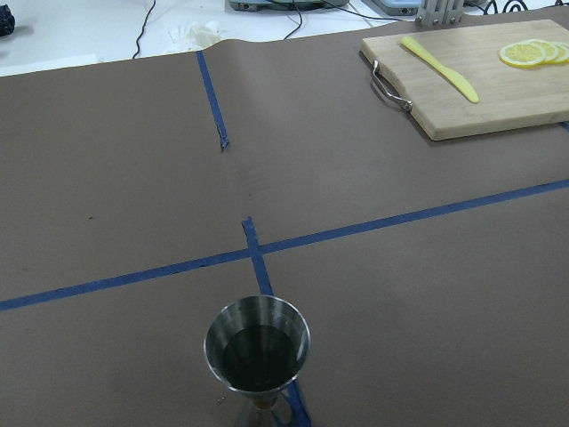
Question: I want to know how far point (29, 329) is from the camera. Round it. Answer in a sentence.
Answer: From where the picture was taken, point (29, 329) is about 0.32 meters away.

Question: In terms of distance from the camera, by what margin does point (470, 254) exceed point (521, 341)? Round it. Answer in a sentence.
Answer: With point (521, 341) set to zero depth, point (470, 254) sits at 0.06 meters.

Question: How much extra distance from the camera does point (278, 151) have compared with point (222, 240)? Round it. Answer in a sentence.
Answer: The depth offset of point (278, 151) relative to point (222, 240) is 0.09 meters.

